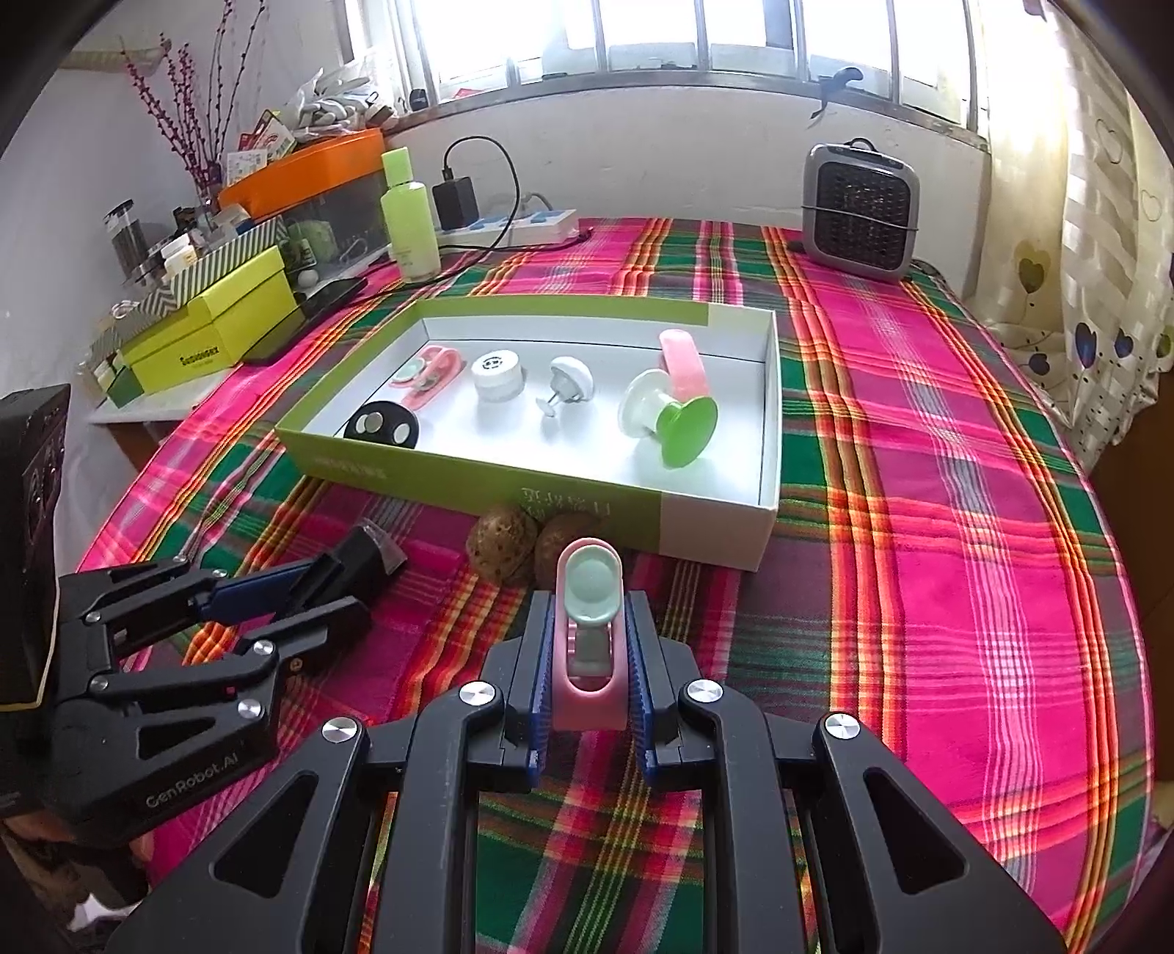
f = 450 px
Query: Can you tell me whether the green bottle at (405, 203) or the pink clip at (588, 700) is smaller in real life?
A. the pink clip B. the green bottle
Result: A
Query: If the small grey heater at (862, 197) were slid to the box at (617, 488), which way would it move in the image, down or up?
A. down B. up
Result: A
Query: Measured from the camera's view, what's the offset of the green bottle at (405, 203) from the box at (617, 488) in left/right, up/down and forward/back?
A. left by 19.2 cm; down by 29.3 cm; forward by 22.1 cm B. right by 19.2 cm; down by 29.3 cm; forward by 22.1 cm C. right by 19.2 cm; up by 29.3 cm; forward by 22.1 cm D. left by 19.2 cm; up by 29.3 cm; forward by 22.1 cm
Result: D
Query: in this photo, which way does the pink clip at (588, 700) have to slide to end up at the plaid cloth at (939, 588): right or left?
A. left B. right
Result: B
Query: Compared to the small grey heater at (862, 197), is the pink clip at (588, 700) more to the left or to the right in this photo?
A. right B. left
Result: B
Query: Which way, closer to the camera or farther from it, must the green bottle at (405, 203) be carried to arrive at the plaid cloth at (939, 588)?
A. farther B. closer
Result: B
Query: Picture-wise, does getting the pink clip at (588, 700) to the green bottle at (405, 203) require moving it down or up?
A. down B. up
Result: B
